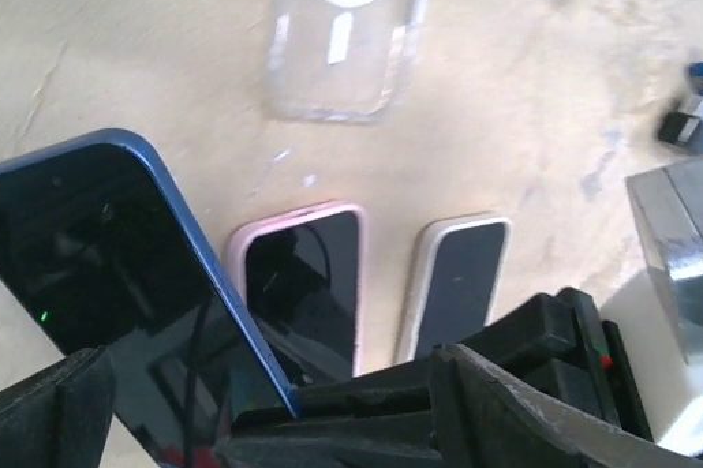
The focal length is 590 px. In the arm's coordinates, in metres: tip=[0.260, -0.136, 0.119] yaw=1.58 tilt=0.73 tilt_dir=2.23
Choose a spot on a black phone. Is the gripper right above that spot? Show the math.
Black phone: pixel (73, 217)
Going straight down, the gripper lands at: (206, 300)
Error right in the image ≈ -0.031 m
Error up in the image ≈ 0.027 m
Image right, in the arm's axes = (cos(yaw), sin(yaw)) = (cos(1.58), sin(1.58)) = (-0.009, 1.000)
Image up, in the arm's axes = (-sin(yaw), cos(yaw)) = (-1.000, -0.009)
Move = error right × image right + error up × image up = -0.031 × (-0.009, 1.000) + 0.027 × (-1.000, -0.009) = (-0.027, -0.031) m
Goal = tip + move = (0.260, -0.136) + (-0.027, -0.031) = (0.233, -0.167) m
Distance to move = √((-0.027)² + (-0.031)²) = 0.041 m
Lined up (within 0.02 m)? 0.041 ≥ 0.02, so no
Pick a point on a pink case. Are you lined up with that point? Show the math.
Pink case: pixel (306, 214)
Going straight down, the gripper lands at: (206, 300)
Error right in the image ≈ 0.085 m
Error up in the image ≈ -0.010 m, after correcting for the viewing angle (in raw pixels, the point is above the landing spot)
Image right, in the arm's axes = (cos(yaw), sin(yaw)) = (cos(1.58), sin(1.58)) = (-0.009, 1.000)
Image up, in the arm's axes = (-sin(yaw), cos(yaw)) = (-1.000, -0.009)
Move = error right × image right + error up × image up = 0.085 × (-0.009, 1.000) + (-0.010) × (-1.000, -0.009) = (0.009, 0.085) m
Goal = tip + move = (0.260, -0.136) + (0.009, 0.085) = (0.269, -0.051) m
Distance to move = √(0.009² + 0.085²) = 0.085 m
Lined up (within 0.02 m)? 0.085 ≥ 0.02, so no
